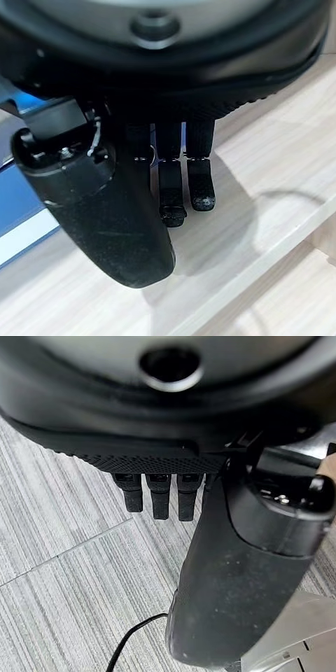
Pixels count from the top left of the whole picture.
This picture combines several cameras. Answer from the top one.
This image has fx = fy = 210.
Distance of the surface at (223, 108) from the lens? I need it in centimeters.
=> around 7.0 centimeters
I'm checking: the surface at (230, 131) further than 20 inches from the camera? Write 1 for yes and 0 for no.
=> 0
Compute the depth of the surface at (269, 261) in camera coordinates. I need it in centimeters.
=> around 11.5 centimeters
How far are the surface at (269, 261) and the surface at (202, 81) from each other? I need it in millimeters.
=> around 105 millimeters
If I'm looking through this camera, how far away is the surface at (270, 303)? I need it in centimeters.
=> around 36.5 centimeters
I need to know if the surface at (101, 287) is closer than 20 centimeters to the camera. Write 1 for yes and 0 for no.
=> 1
